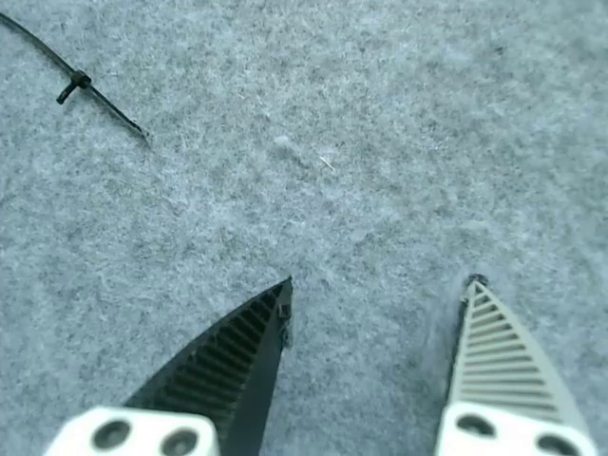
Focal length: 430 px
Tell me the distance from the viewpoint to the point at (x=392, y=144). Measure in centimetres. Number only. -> 13.8
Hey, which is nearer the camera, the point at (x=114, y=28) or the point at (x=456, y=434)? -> point at (x=456, y=434)
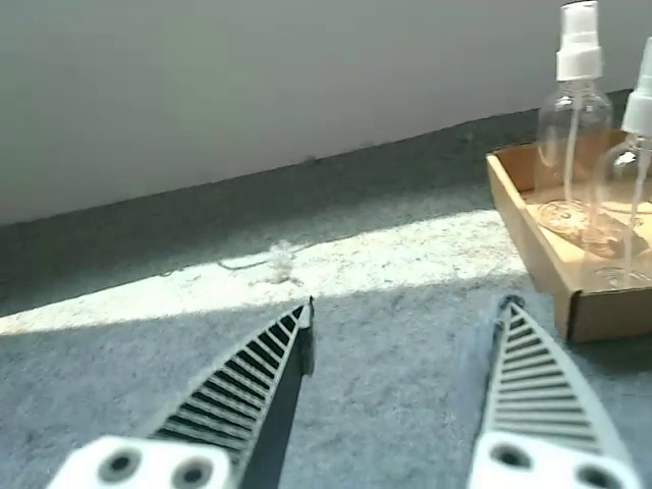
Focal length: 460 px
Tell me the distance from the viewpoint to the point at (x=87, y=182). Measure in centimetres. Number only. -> 49.9
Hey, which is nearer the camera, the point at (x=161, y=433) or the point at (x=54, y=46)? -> point at (x=161, y=433)
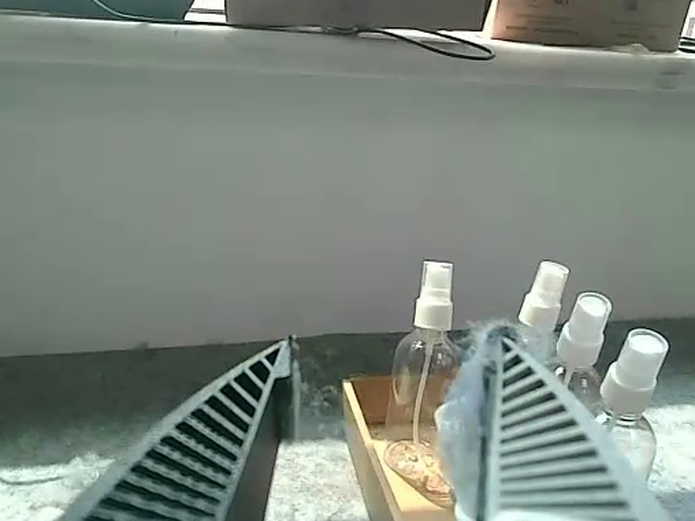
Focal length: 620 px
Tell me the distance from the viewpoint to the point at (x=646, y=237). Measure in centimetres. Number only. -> 61.8
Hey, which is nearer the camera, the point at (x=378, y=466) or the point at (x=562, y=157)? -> point at (x=378, y=466)
